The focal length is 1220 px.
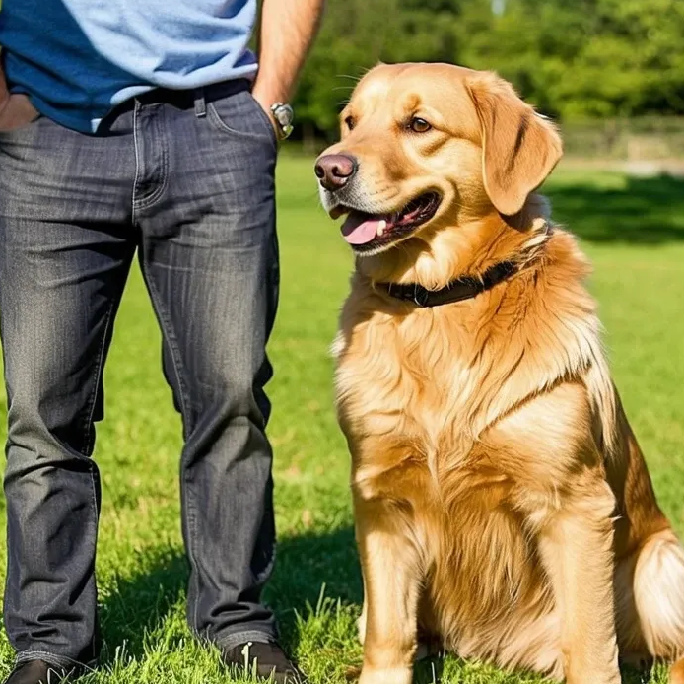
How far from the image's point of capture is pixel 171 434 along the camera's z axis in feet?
22.3

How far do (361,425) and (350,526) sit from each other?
2.05 m

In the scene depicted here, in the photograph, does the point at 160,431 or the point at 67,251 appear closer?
the point at 67,251

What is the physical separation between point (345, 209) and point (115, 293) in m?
0.68

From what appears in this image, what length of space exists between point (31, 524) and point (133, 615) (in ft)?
2.33

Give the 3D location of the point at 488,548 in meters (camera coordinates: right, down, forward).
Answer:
(0.41, 0.58, 3.44)

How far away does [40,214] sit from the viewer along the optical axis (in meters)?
3.24

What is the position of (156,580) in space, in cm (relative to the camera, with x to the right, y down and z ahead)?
(-65, 83, 424)

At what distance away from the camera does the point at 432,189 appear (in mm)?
3480

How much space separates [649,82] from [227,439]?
67812 millimetres

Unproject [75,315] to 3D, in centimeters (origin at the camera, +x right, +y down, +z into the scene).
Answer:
(-72, -7, 328)

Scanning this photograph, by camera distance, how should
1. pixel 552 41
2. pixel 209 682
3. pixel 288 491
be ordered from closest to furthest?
1. pixel 209 682
2. pixel 288 491
3. pixel 552 41

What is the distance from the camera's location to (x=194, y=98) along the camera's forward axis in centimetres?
339

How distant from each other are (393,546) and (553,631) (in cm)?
56

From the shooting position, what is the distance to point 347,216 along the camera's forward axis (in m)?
3.46

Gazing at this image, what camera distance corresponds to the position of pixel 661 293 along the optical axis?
16.1m

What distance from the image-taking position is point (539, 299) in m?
3.36

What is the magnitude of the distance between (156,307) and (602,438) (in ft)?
4.34

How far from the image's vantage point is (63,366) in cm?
327

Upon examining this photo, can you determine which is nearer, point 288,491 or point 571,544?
point 571,544

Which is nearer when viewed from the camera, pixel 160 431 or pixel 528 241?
pixel 528 241

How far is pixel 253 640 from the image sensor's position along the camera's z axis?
3508 millimetres

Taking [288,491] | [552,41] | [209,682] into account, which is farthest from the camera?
[552,41]
